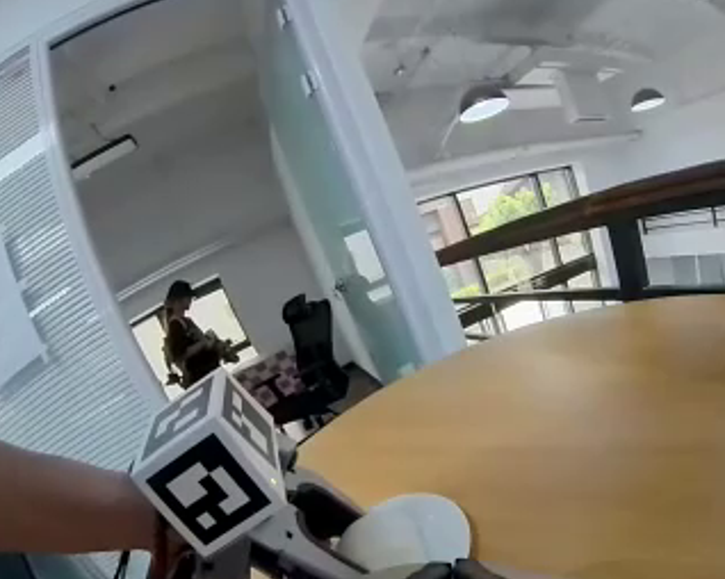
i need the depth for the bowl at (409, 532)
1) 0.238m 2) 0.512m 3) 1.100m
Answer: 1)
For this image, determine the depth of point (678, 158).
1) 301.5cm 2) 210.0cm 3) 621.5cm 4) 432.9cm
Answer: 4)
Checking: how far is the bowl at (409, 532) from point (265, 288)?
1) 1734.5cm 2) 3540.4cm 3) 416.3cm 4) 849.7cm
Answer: 3)
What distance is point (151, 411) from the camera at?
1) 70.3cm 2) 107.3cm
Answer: 2)
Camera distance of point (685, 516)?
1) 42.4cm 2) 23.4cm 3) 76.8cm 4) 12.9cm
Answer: 4)
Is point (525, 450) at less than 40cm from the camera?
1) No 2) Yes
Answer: 2)
